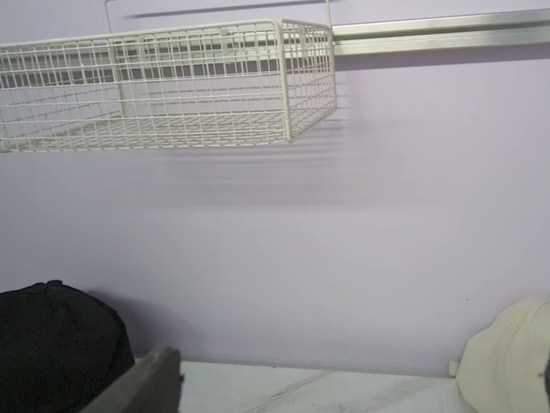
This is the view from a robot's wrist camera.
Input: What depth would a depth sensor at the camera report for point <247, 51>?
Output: About 16.9 inches
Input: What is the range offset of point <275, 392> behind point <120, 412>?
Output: About 17.1 inches
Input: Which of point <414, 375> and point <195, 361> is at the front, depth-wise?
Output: Point <414, 375>
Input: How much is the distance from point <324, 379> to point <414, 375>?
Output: About 4.7 inches
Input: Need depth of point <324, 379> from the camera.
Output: About 20.5 inches
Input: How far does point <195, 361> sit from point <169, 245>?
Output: About 6.7 inches
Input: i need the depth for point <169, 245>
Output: About 23.3 inches
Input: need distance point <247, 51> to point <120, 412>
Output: About 15.5 inches
